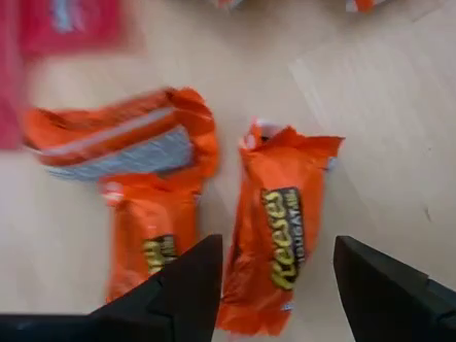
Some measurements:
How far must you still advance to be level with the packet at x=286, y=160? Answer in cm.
About 1.0 cm, forward only.
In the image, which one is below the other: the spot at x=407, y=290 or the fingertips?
In the image, the spot at x=407, y=290 is below the fingertips.
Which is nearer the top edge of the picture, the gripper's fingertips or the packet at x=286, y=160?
The packet at x=286, y=160 is closer to the top edge than the gripper's fingertips.
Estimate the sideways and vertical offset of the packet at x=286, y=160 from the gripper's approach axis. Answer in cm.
It's 0.2 cm to the right and 2.5 cm up in the gripper's frame.
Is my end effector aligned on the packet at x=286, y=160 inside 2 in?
yes
